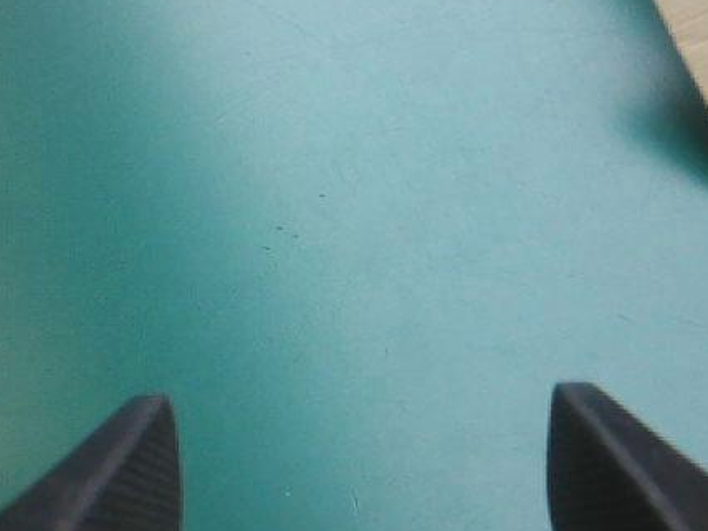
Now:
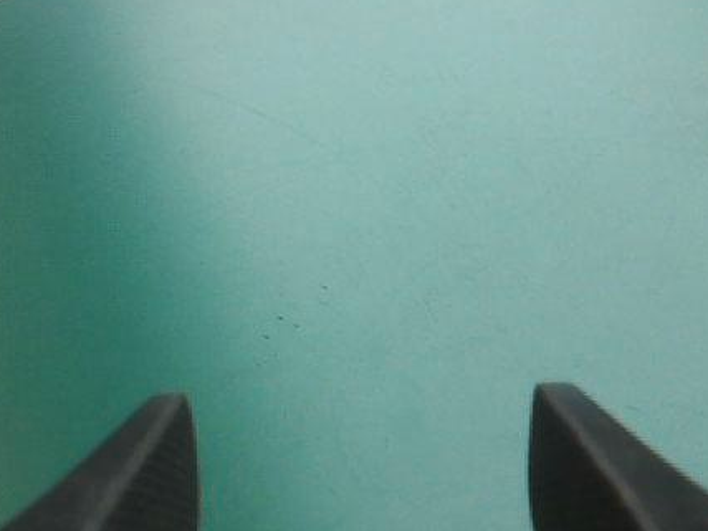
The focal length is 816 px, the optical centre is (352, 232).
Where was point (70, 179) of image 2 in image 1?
[56, 71]
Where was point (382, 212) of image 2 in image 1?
[382, 112]
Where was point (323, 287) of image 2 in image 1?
[322, 193]
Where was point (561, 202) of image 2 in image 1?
[565, 102]
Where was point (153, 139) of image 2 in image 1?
[139, 26]
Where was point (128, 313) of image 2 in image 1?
[127, 220]
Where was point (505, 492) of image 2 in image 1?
[500, 402]
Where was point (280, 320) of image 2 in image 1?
[280, 228]
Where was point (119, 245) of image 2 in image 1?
[113, 146]
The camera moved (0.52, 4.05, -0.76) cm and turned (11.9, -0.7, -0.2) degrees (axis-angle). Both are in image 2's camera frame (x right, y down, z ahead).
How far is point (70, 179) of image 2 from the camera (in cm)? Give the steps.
Match in image 1: (56, 71)
Lens distortion: small
Corrected for the turn = (56, 71) rotated by (-11.9, 0.7, 0.2) degrees = (73, 242)
Disparity in y = 242 - 179 = 63 px
Pixels from centre = 242 - 232 = 10 px
Depth = (focal length * move down - pixels from centre * move ahead) / disparity = (816 * 4.05 - 10 * (-0.76)) / 63 = (3304.8 - (-7.6)) / 63 = 3312.4 / 63 = 52.6 cm
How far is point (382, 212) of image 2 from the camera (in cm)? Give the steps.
Match in image 1: (382, 112)
Lens distortion: small
Corrected for the turn = (382, 112) rotated by (-11.9, 0.7, 0.2) degrees = (392, 283)
Disparity in y = 283 - 212 = 71 px
Pixels from centre = 283 - 232 = 51 px
Depth = (focal length * move down - pixels from centre * move ahead) / disparity = (816 * 4.05 - 51 * (-0.76)) / 71 = (3304.8 - (-38.76)) / 71 = 3343.56 / 71 = 47.1 cm
